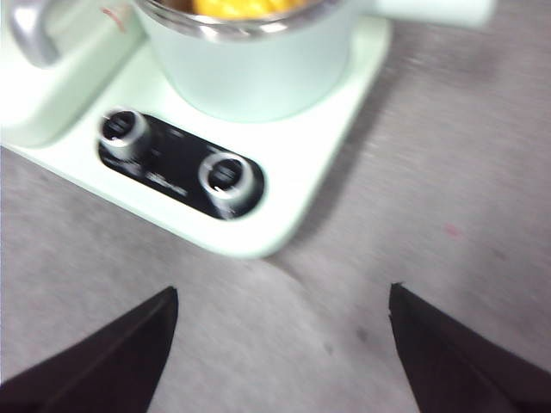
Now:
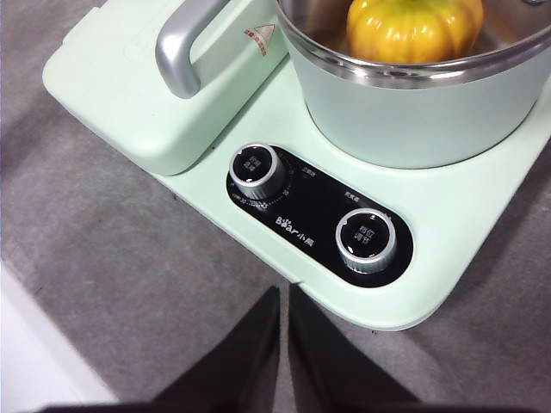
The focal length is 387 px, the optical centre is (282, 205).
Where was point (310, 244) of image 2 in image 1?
[182, 194]
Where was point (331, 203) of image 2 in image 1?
[196, 156]
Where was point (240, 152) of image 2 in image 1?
[107, 117]
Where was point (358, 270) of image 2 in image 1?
[225, 207]
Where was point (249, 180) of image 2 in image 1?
[117, 140]
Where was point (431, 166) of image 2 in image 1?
[276, 118]
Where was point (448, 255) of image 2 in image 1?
[296, 187]
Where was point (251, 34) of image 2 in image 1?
[108, 12]
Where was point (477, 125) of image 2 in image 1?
[304, 79]
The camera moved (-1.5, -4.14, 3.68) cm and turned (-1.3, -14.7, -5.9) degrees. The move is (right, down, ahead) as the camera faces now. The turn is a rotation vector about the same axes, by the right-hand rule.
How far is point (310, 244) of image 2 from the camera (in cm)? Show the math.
Same point in image 1: (182, 194)
Lens distortion: small
With the camera's turn undone = (182, 194) rotated by (1.3, 14.7, 5.9) degrees = (285, 181)
Shift in y = 181 − 244 = -63 px
Pixels from centre = 181 − 205 = -24 px
Depth = (focal length × move down − pixels from centre × move ahead) / shift = (387 × (-4.14) − (-24) × 3.68) / (-63) = (-1602.18 − (-88.32)) / (-63) = -1513.86 / (-63) = 24.0 cm
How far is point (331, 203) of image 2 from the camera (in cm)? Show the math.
Same point in image 1: (196, 156)
Lens distortion: small
With the camera's turn undone = (196, 156) rotated by (1.3, 14.7, 5.9) degrees = (302, 145)
Shift in y = 145 − 203 = -58 px
Pixels from centre = 145 − 205 = -60 px
Depth = (focal length × move down − pixels from centre × move ahead) / shift = (387 × (-4.14) − (-60) × 3.68) / (-58) = (-1602.18 − (-220.8)) / (-58) = -1381.38 / (-58) = 23.8 cm
